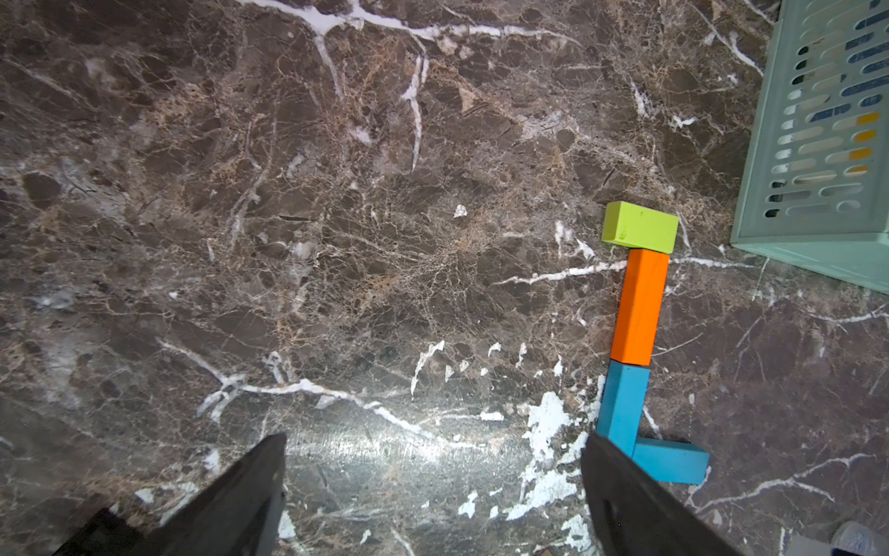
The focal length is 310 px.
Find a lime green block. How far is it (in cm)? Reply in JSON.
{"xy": [637, 226], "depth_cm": 25.1}
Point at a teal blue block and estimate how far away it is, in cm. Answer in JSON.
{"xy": [628, 379], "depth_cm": 25.9}
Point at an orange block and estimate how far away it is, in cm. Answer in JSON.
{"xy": [646, 267], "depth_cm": 25.6}
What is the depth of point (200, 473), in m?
0.198
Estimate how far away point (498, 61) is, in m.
0.226
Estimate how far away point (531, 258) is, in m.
0.245
